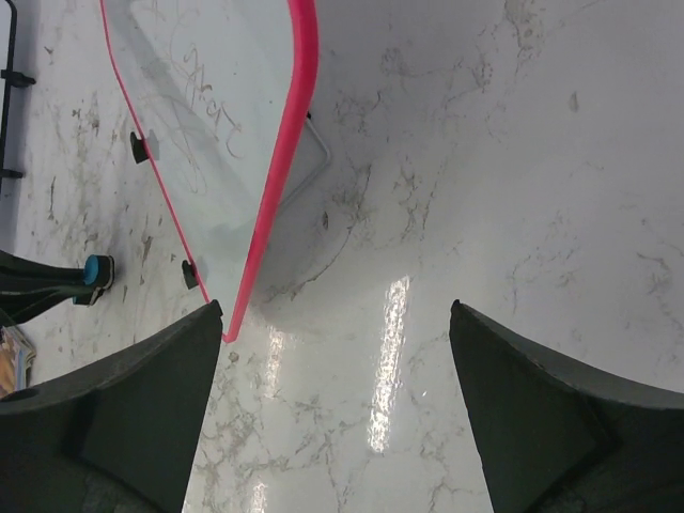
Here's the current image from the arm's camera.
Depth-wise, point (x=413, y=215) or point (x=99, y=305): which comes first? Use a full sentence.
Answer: Between point (x=99, y=305) and point (x=413, y=215), the nearer to the camera turns out to be point (x=413, y=215).
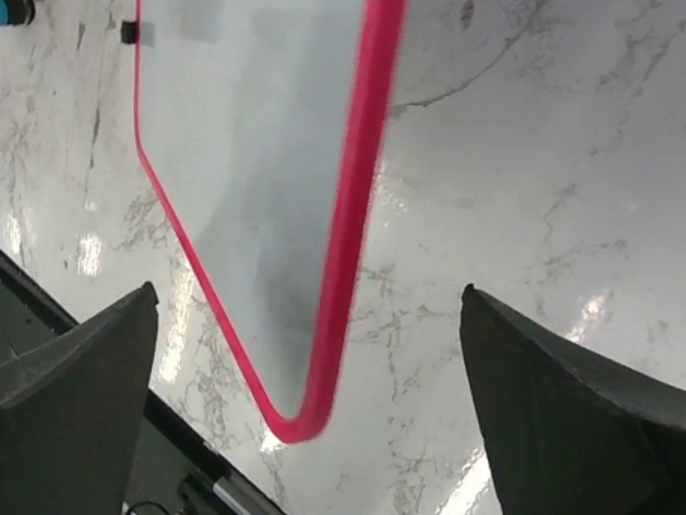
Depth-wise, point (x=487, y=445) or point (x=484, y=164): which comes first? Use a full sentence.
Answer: Between point (x=484, y=164) and point (x=487, y=445), the nearer to the camera turns out to be point (x=487, y=445).
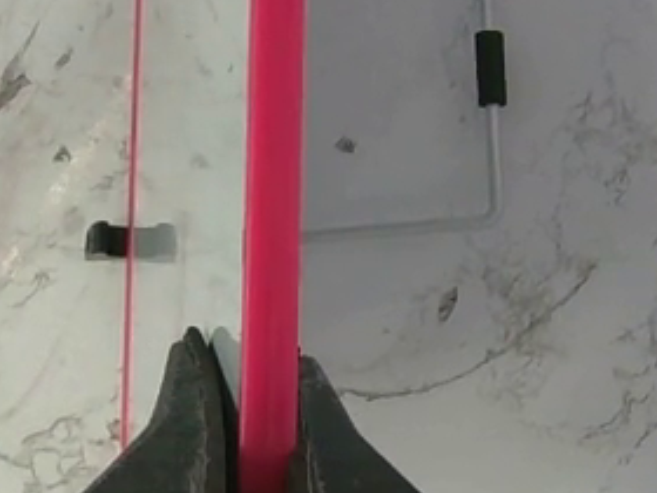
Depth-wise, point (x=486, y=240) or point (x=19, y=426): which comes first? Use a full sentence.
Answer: Between point (x=19, y=426) and point (x=486, y=240), the nearer to the camera turns out to be point (x=486, y=240).
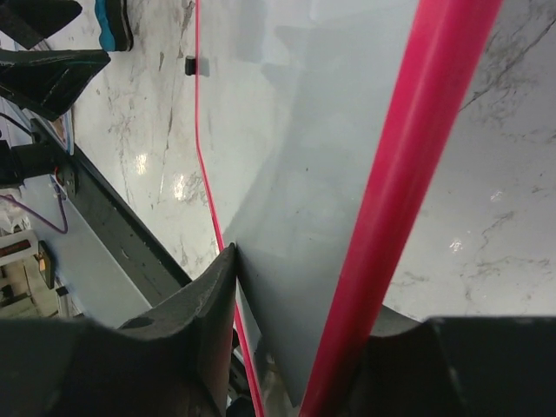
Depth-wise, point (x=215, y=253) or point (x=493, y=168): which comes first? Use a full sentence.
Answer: Between point (x=493, y=168) and point (x=215, y=253), the nearer to the camera turns out to be point (x=493, y=168).
